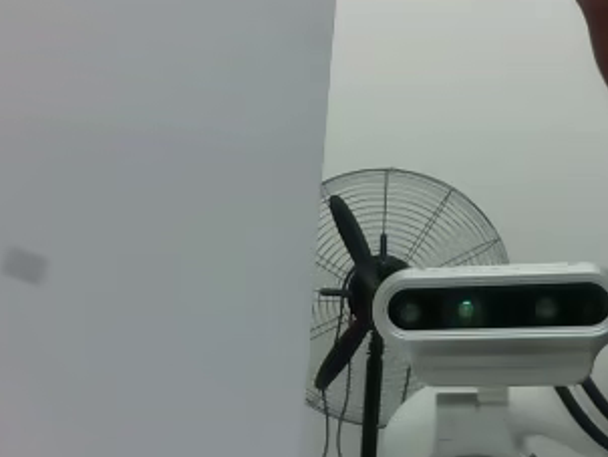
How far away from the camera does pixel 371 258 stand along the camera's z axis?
2.720 meters

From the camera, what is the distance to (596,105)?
9.525 ft

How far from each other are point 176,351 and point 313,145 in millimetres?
171

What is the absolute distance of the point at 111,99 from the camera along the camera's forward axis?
2.787 ft

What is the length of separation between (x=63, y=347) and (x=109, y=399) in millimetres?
49

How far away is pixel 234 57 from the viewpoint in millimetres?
852

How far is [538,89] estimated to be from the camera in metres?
2.898

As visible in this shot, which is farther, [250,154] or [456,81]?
[456,81]

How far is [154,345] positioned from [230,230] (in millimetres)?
96

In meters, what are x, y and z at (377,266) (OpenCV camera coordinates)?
(0.162, 0.085, 2.722)

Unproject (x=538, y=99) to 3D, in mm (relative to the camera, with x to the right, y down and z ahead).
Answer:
(541, -298, 2897)

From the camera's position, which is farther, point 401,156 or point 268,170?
point 401,156

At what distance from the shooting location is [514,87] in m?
2.895

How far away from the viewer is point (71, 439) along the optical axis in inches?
33.03

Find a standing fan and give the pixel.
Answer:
(363, 284)

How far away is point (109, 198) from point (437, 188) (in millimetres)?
2061

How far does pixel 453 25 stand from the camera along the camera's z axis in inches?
113.97
